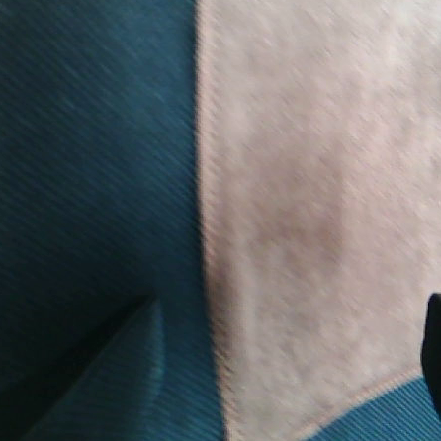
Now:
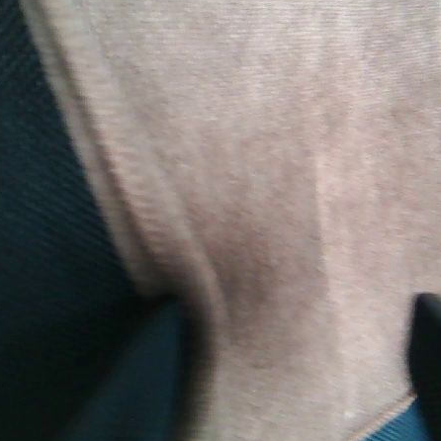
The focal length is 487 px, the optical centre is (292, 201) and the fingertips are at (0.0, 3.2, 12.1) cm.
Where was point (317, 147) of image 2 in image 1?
[430, 111]
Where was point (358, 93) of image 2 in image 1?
out of view
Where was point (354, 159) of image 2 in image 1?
out of view
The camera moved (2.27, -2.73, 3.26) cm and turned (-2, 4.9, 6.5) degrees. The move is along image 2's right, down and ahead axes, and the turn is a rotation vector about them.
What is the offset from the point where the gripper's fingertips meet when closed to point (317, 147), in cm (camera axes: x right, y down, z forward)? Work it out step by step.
Same point in image 1: (430, 111)
Lens distortion: small
Without the rotation = (430, 111) rotated by (2, -4.9, -6.5) degrees = (375, 83)
Shift in y = 83 - 147 = -64 px
Pixels from centre = 83 - 201 = -118 px
Depth = (focal length · move down - pixels from centre · move ahead) / shift = (487 · (-2.73) - (-118) · 3.26) / (-64) = (-1329.51 - (-384.68)) / (-64) = -944.83 / (-64) = 14.8 cm
Right of the camera = (x - centre x) · depth / focal length = (317 - 292) · 14.8 / 487 = 0.8 cm
Down from the camera = (y - centre y) · depth / focal length = (147 - 201) · 14.8 / 487 = -1.6 cm
From the fingertips = (right, down, depth) - fingertips = (0.8, -1.6, 14.8) - (0.0, 3.2, 12.1) = (0.8, -4.8, 2.7) cm
Between the fingers? no
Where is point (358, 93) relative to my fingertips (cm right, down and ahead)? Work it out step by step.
Same point in image 1: out of view, so can't triangulate
Estimated depth ≈ 15.5 cm
Right of the camera = (x - centre x) · depth / focal length = (358 - 292) · 15.5 / 487 = 2.1 cm
Down from the camera = (y - centre y) · depth / focal length = (93 - 201) · 15.5 / 487 = -3.4 cm
From the fingertips = (right, down, depth) - fingertips = (2.1, -3.4, 15.5) - (0.0, 3.2, 12.1) = (2.1, -6.6, 3.4) cm
Between the fingers? no
